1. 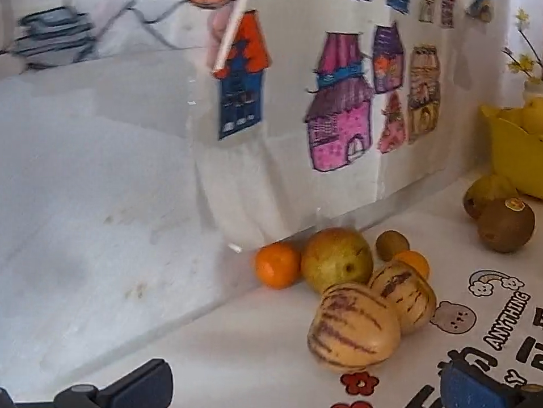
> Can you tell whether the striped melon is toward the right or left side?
right
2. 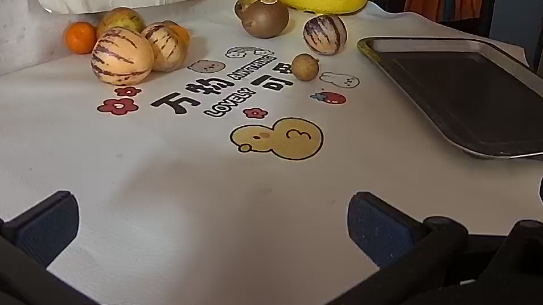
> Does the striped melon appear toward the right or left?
left
